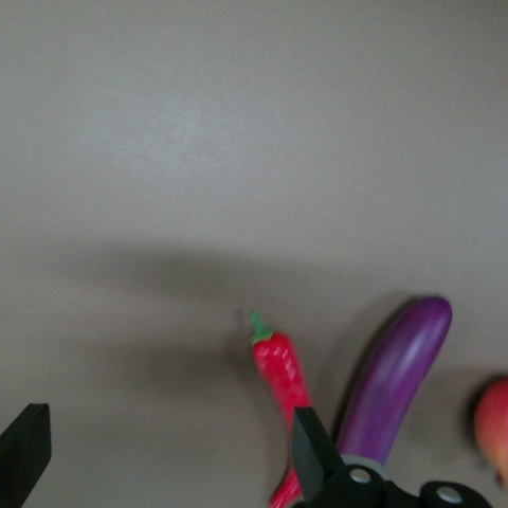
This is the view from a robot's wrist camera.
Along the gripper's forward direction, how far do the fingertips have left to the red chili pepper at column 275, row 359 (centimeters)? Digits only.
14.6

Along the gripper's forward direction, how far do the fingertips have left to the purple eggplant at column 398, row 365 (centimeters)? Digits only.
12.9

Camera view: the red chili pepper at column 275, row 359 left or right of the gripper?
right

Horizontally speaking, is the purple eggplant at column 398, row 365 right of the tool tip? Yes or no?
yes

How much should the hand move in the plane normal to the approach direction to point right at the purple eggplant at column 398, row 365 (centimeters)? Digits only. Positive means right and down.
[15.5, 2.7]

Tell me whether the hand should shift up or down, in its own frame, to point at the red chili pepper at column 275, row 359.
down

